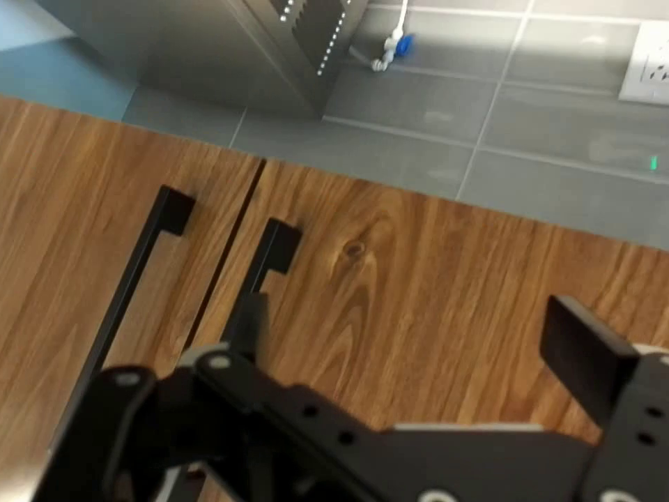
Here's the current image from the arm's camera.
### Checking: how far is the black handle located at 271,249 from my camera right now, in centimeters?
Around 34.3 centimeters.

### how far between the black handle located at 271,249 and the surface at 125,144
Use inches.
Around 8.7 inches, point to point.

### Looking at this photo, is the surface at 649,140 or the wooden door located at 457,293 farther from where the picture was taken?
I think the surface at 649,140.

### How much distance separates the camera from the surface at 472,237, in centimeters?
Roughly 31.5 centimeters.

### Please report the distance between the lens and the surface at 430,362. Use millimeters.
Close to 310 millimeters.

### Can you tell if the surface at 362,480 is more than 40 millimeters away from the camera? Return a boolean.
true

